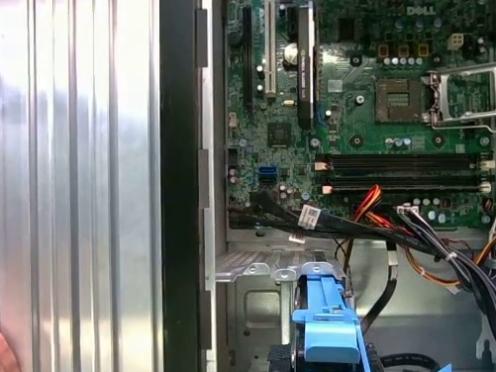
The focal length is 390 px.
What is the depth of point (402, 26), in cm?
36.0
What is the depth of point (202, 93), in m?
0.211
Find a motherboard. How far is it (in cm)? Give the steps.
Position in the image: (348, 97)
Opposite edges: (228, 94), (493, 98)
Apparent size = √((493 - 228)² + (98 - 94)²) = 265 px
Real size ≈ 24.2 cm
Depth = focal length × real size / apparent size = 390 × 24.2 / 265 = 35.6 cm
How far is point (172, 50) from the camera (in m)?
0.205
